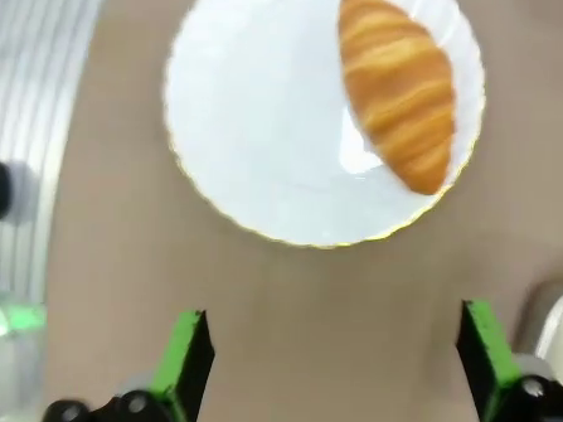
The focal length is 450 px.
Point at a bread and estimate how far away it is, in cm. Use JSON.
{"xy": [398, 74], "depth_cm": 26.2}
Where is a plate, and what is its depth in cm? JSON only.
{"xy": [266, 140], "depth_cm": 31.4}
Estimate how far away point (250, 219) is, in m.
0.305
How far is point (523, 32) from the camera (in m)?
0.302
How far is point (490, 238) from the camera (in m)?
0.306
